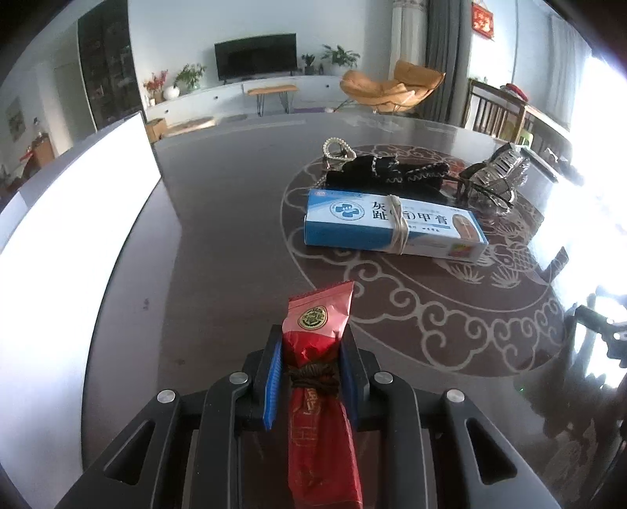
Q1. Which object, pixel x=488, y=227 or pixel x=261, y=271, has more distance to the camera? Reply in plain English.
A1. Pixel x=488, y=227 is the farther one.

Q2. How far does the camera sit from pixel x=294, y=213 in inches? Reply in plain English.
A2. I'd say 7.8 inches.

Q3. If you measured from the camera, would pixel x=160, y=297 or pixel x=481, y=123 be closer? Reply in plain English.
A3. Pretty sure it's pixel x=160, y=297.

Q4. Pixel x=367, y=227 closer than pixel x=176, y=105?
A4. Yes.

